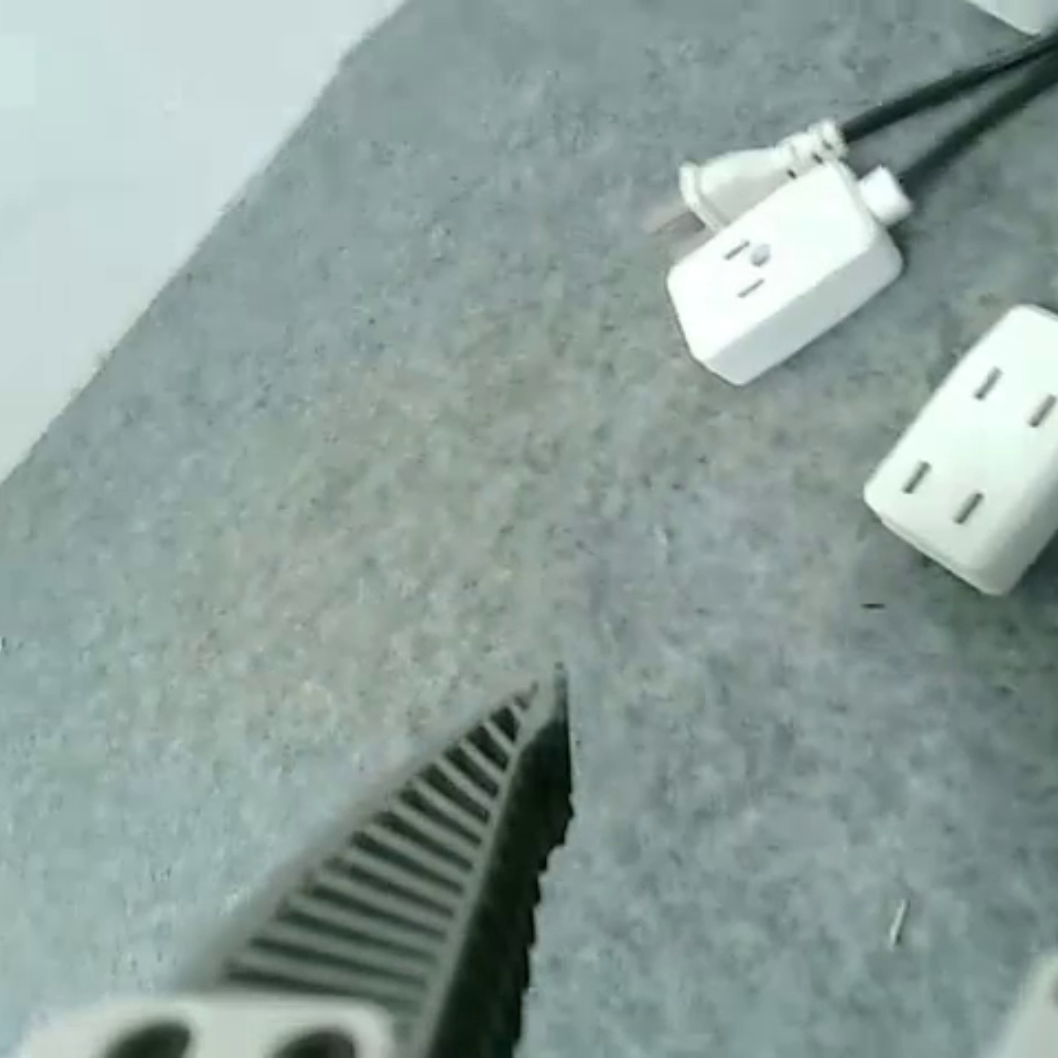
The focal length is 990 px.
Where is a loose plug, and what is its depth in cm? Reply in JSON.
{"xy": [737, 181], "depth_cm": 23.5}
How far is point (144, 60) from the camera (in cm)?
38.5
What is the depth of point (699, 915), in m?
0.206
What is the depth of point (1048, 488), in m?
0.169
